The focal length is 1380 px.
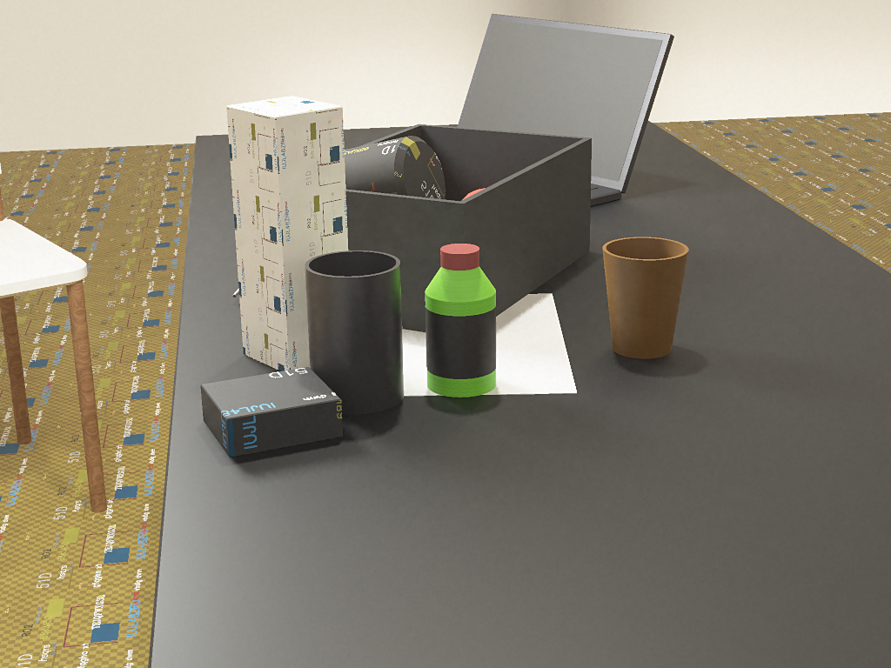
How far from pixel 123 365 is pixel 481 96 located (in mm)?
1594

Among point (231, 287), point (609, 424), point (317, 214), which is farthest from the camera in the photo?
point (231, 287)

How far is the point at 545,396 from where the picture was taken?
1070mm

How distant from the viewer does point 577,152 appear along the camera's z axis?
1.378 meters

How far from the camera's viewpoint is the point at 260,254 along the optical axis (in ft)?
3.638

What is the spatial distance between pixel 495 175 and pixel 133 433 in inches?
61.26

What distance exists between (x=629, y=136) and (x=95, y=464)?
48.94 inches

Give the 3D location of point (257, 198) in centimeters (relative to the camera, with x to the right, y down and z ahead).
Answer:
(-14.9, -10.7, 109.4)

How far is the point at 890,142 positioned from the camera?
5.409 meters

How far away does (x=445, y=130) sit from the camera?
1474 millimetres

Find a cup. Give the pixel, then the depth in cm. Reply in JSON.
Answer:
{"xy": [644, 293], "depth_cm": 111.9}

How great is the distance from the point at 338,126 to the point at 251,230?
110mm

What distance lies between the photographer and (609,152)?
167.7 cm

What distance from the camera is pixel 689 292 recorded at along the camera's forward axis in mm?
1311

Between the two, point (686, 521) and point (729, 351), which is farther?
point (729, 351)

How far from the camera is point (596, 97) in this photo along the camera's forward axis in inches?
67.22

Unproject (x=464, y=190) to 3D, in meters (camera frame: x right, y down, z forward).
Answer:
(0.020, -0.155, 1.487)
